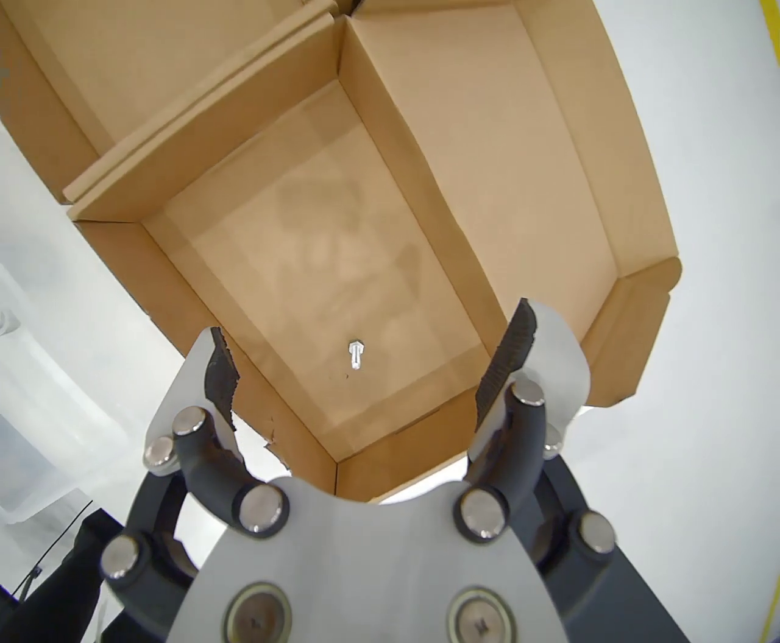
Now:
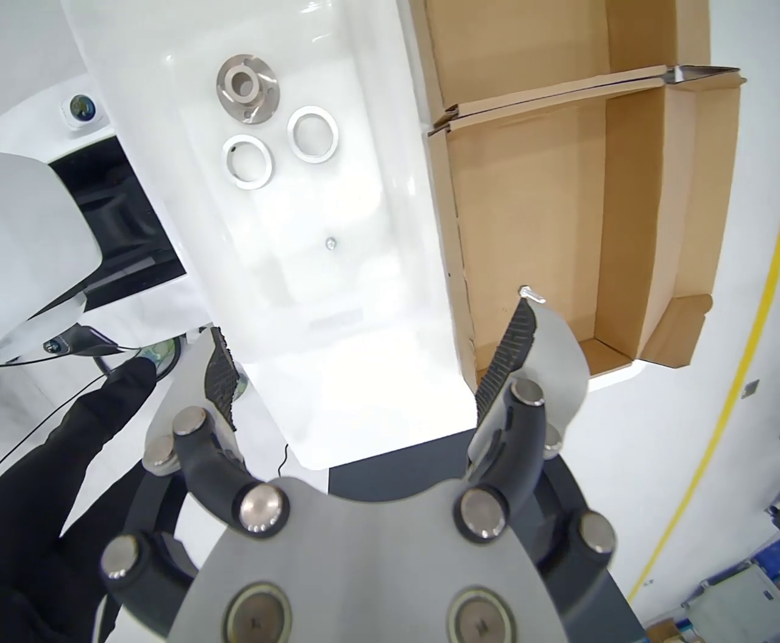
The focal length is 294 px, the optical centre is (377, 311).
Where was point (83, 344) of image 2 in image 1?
hidden
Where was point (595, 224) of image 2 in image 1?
[413, 235]
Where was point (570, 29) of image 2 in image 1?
[239, 20]
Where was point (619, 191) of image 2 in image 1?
[408, 185]
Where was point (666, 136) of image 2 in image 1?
[391, 85]
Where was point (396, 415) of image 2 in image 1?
hidden
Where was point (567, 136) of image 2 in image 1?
[308, 144]
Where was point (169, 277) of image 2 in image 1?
hidden
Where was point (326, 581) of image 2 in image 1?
on the gripper
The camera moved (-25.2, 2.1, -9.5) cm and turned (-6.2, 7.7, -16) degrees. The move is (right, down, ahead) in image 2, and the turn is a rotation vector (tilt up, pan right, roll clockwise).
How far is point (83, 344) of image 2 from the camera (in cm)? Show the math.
Same point in image 1: hidden, so can't triangulate
Depth by eye ≈ 70.7 cm
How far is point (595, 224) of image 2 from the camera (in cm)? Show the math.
Same point in image 1: (413, 235)
Lens distortion: too large to triangulate
Depth by eye ≈ 34.6 cm
